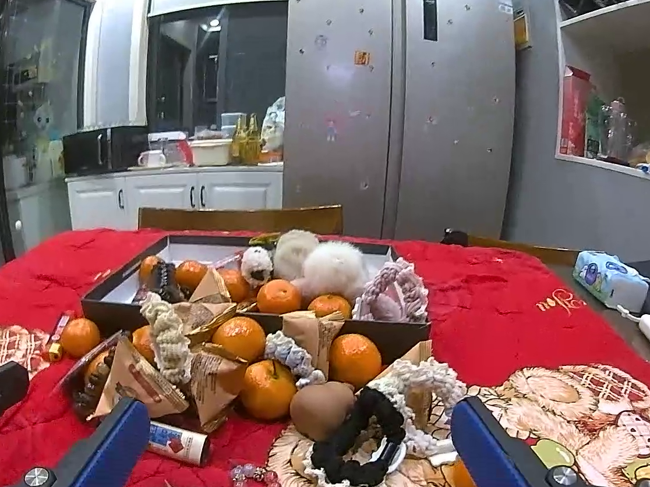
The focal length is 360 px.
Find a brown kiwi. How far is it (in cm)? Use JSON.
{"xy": [321, 410], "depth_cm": 20.8}
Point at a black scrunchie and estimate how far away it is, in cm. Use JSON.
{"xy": [352, 452], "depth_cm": 20.0}
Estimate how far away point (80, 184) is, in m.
1.74
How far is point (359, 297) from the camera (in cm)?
31.1
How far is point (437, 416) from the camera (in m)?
0.22
